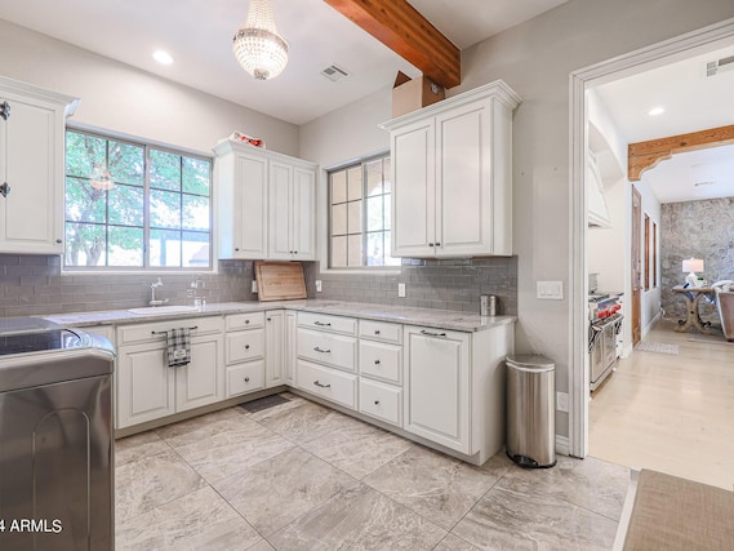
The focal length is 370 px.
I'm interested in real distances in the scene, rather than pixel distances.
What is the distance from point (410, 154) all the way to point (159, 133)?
7.79 feet

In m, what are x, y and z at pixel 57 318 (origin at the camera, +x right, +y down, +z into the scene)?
(-2.27, 0.31, 2.79)

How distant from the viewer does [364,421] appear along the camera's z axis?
300 centimetres

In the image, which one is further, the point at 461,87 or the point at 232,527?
the point at 461,87

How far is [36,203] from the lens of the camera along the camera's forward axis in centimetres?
260

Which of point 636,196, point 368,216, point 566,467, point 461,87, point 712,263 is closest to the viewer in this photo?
point 566,467

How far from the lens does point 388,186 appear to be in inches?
149

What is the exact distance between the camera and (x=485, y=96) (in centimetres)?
247

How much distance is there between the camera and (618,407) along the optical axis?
3206 mm

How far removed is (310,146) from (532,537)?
4.21m

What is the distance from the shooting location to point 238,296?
4.06 meters

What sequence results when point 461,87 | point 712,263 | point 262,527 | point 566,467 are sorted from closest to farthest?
point 262,527, point 566,467, point 461,87, point 712,263

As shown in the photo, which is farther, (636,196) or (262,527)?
(636,196)

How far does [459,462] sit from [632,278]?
474 centimetres

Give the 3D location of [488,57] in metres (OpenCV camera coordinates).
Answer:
(0.95, -1.70, 2.82)

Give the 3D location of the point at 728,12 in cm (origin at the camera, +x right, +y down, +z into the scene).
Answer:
(192, -140, 187)

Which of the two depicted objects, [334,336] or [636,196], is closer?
[334,336]

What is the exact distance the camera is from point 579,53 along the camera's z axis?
92.9 inches

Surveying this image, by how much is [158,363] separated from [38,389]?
1794mm

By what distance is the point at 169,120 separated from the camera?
355 cm

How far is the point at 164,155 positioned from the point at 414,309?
2.83m

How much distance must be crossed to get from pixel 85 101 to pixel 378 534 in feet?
12.4

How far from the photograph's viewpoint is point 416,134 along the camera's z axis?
2.88 m
